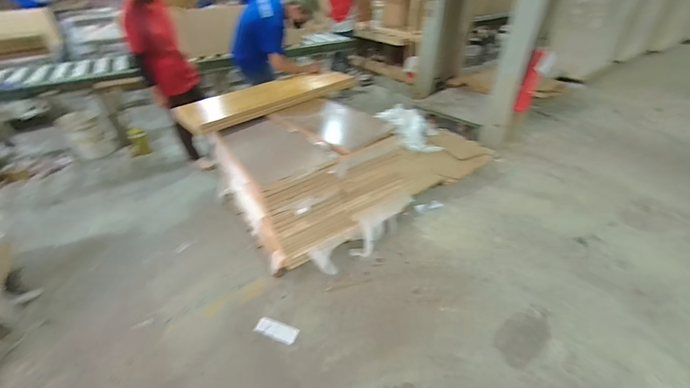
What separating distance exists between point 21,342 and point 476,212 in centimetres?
258.9

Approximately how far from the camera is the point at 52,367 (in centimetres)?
130.9

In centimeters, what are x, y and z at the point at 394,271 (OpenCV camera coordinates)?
(28.8, 45.1, 176.4)

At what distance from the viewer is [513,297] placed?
1568mm

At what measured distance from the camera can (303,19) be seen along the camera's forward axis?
223.2cm

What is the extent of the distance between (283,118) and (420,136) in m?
1.191

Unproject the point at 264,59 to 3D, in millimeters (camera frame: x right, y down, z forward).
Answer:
(-620, -1040, 2349)

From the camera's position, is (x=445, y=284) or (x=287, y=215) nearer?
(x=287, y=215)

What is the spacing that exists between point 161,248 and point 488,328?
1.839 metres

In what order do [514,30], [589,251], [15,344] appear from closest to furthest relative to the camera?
[15,344] < [589,251] < [514,30]

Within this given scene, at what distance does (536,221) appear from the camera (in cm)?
190.2

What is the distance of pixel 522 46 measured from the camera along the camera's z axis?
7.119ft

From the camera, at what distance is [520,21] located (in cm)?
211.5

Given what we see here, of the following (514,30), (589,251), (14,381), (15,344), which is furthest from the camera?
(514,30)

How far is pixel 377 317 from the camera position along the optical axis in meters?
1.534

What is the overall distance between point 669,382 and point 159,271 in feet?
8.028

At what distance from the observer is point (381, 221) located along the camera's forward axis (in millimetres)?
1816

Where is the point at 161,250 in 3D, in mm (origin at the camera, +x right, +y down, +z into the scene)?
(-1084, 334, 1796)

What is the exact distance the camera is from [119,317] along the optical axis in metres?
1.504

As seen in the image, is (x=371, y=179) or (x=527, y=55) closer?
(x=371, y=179)

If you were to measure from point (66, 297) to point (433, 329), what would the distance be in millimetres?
1864

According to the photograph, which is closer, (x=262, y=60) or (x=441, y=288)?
(x=441, y=288)

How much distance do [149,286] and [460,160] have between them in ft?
7.277
